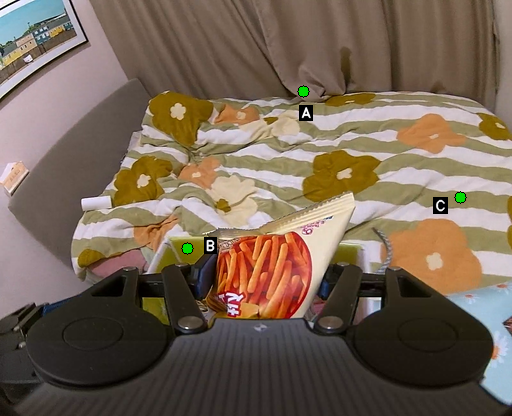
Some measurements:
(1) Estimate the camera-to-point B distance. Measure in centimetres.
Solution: 29 centimetres
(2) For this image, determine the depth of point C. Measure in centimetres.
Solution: 51 centimetres
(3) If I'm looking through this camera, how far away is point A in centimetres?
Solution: 102 centimetres
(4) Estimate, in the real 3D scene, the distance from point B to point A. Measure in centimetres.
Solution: 97 centimetres
